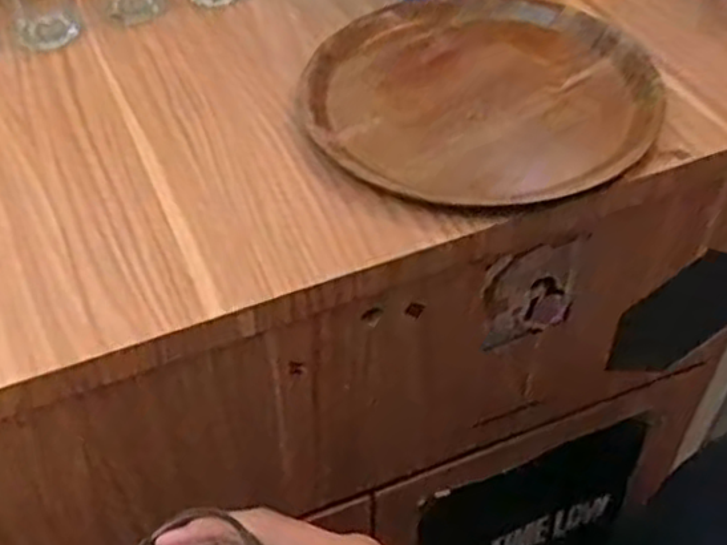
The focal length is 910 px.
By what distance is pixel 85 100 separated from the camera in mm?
804

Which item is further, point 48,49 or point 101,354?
point 48,49

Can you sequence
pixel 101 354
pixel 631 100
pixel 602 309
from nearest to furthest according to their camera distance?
pixel 101 354 → pixel 631 100 → pixel 602 309

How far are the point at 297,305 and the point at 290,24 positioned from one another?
35.7 cm

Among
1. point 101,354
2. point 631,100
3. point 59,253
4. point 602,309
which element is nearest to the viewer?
point 101,354

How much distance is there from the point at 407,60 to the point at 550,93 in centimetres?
12.4

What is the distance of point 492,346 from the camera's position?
807 millimetres

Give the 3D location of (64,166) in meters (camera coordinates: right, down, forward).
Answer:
(-0.250, -0.089, 0.743)

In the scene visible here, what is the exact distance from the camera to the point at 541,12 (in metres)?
0.850

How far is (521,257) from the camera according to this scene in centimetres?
71.8

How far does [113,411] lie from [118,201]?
0.559 feet

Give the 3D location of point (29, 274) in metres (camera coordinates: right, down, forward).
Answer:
(-0.247, 0.001, 0.655)

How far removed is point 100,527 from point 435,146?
0.422 metres

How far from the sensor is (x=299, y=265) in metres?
0.653

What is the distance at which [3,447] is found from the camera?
0.622 metres

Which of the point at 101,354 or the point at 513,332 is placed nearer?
the point at 101,354

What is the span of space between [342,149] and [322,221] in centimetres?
7.7

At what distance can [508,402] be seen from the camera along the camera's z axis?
2.880ft

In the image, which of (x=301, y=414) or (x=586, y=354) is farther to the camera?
(x=586, y=354)

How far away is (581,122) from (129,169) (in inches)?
14.51

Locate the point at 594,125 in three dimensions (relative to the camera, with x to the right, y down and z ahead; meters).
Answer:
(0.183, -0.117, 0.741)

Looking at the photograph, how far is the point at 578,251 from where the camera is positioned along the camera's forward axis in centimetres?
74.2

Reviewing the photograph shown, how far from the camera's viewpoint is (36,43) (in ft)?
2.868
